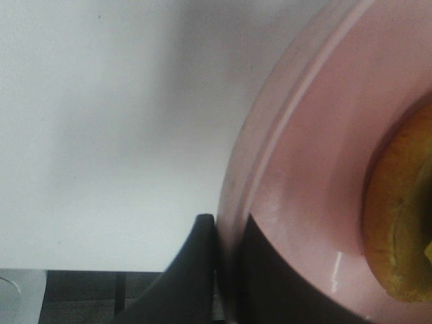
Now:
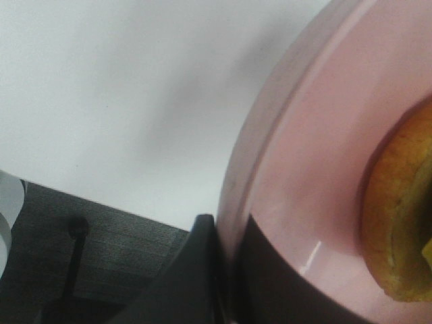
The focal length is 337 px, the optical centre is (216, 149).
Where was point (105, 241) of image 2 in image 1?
hidden
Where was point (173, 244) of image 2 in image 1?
hidden
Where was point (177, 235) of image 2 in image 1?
hidden
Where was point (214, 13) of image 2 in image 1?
[169, 48]
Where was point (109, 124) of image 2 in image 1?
[71, 204]
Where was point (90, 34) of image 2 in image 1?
[16, 116]
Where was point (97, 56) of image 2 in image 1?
[33, 137]
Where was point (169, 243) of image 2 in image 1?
hidden
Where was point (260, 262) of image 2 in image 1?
on the gripper
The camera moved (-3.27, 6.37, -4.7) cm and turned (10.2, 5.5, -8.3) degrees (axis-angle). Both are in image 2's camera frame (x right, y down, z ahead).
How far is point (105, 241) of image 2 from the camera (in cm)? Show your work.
Same point in image 1: hidden, so can't triangulate
Depth ≈ 104.1 cm
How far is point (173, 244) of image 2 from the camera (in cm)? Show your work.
Same point in image 1: hidden, so can't triangulate
Depth ≈ 112.7 cm
